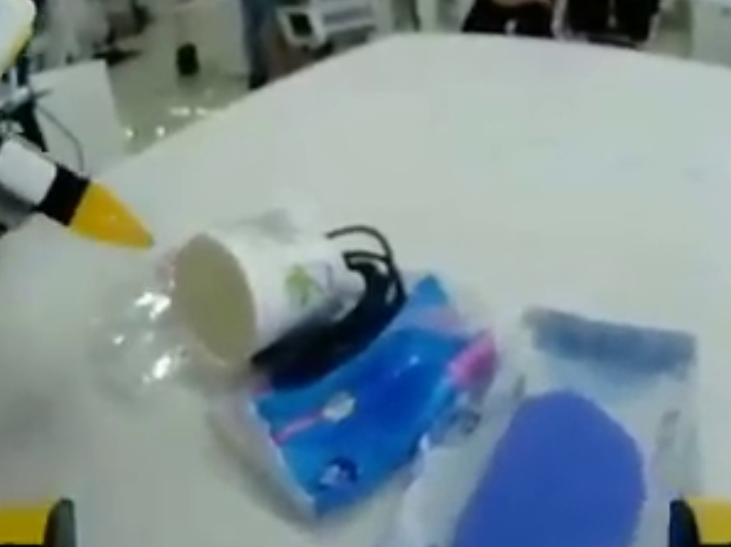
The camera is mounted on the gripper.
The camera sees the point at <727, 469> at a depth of 19.6 centimetres.
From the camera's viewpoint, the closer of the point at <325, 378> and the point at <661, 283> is the point at <325, 378>.
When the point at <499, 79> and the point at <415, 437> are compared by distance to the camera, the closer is the point at <415, 437>.
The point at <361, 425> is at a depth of 24.4 centimetres.
